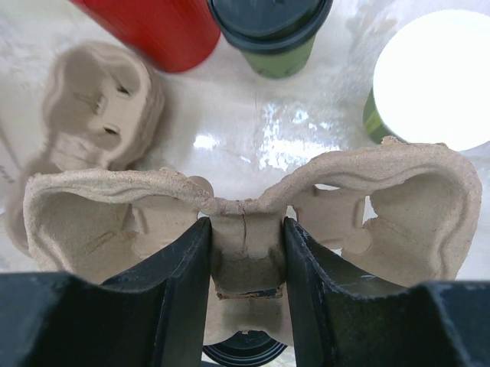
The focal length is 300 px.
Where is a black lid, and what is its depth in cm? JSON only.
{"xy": [259, 19], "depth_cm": 19.9}
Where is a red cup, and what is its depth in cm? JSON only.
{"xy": [176, 32], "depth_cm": 26.5}
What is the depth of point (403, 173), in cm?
12.5
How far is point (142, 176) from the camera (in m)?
0.116
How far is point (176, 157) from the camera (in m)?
0.336
